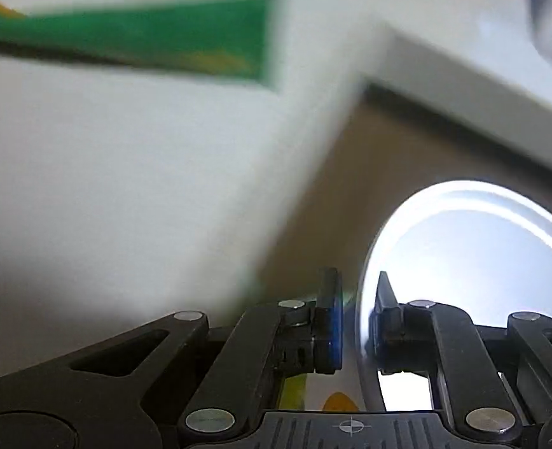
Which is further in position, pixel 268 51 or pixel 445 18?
pixel 445 18

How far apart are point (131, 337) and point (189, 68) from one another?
201 millimetres

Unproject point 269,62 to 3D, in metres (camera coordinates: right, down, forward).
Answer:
(-0.005, -0.092, 0.261)

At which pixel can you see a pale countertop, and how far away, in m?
[30, 154], 0.201 m

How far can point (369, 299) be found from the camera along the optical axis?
12.7 centimetres

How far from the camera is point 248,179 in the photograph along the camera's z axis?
219mm

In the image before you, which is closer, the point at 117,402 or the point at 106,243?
the point at 117,402

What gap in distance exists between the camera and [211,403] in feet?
0.228

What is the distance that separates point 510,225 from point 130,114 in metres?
0.187

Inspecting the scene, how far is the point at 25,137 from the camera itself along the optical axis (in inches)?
8.15

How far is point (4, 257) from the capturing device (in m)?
0.169

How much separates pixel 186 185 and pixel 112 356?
0.437 feet

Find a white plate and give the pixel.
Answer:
(500,256)

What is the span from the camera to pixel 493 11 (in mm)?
422

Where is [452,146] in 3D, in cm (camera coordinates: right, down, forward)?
(15.5, -6.8, 39.6)

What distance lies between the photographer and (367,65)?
0.297 meters

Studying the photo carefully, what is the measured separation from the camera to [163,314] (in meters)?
0.170

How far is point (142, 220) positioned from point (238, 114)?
0.083 m

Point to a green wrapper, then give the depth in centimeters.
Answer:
(107, 33), 23.3 centimeters

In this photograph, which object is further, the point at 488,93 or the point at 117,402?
the point at 488,93
